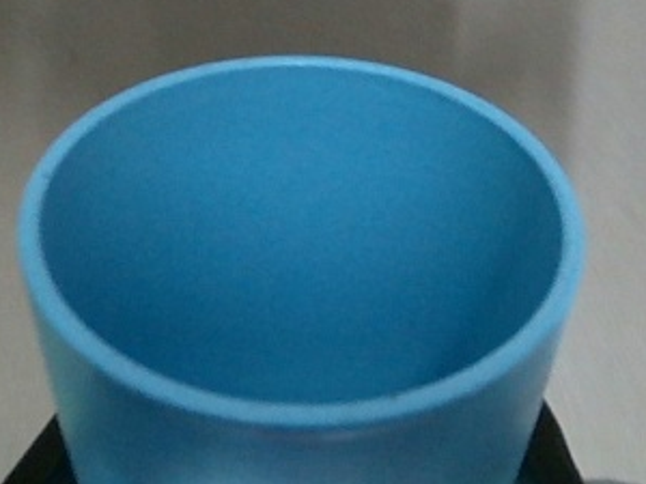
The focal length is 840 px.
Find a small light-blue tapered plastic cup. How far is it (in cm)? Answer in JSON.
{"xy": [300, 263], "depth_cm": 15.6}
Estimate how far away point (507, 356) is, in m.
0.100
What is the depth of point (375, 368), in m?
0.166
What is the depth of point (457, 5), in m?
0.179
